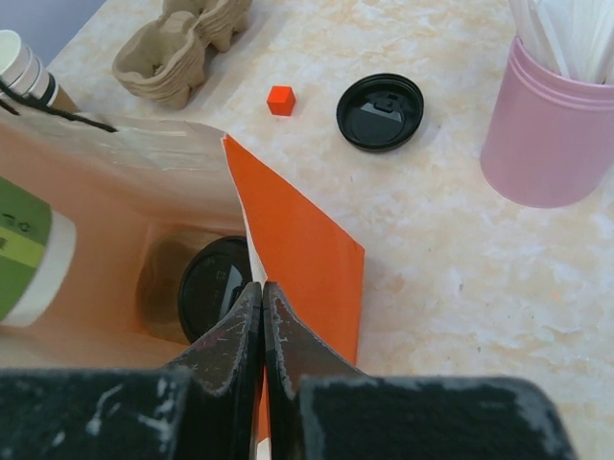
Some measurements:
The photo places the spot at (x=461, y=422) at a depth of 3.3 cm.
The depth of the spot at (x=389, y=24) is 54.4 cm.
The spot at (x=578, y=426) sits 32.9 cm from the camera.
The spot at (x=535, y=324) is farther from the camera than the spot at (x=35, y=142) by 13.1 cm.
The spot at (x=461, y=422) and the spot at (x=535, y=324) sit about 38.4 cm from each other.
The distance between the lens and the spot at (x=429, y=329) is 37.9 cm.
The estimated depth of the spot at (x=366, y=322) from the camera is 39.2 cm.
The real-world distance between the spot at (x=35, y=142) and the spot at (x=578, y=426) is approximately 43.0 cm.
